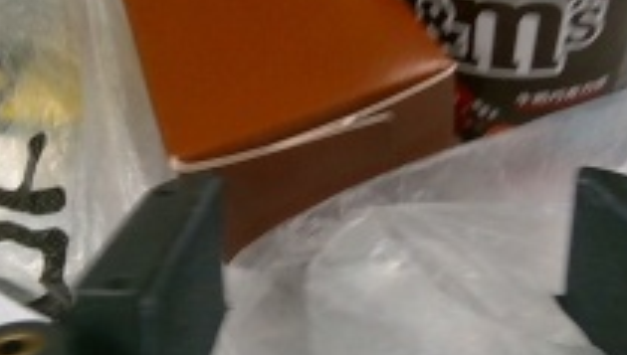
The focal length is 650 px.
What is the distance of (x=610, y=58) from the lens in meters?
0.13

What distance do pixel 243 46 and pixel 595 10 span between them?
64 millimetres

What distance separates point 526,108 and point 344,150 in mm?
48

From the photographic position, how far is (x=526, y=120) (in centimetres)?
13.6

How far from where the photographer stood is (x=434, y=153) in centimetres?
10.3

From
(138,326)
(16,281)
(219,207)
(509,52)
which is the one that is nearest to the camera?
(138,326)

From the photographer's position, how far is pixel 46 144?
157mm

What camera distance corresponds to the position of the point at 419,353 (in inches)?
4.23

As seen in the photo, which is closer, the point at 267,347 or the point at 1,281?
the point at 267,347

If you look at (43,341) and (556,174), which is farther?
(556,174)

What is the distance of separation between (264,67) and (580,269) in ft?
0.20

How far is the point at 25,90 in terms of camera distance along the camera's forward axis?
160 millimetres

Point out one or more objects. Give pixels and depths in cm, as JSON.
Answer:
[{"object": "brown box", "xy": [264, 4], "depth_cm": 12.0}]

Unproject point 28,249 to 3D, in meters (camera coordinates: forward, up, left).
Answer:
(0.158, -0.017, 0.068)

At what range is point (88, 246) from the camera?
15.3 centimetres

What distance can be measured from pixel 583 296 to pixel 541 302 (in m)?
0.02

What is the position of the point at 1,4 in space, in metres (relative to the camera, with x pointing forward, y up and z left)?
(0.179, 0.047, 0.084)

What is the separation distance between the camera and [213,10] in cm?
12.1
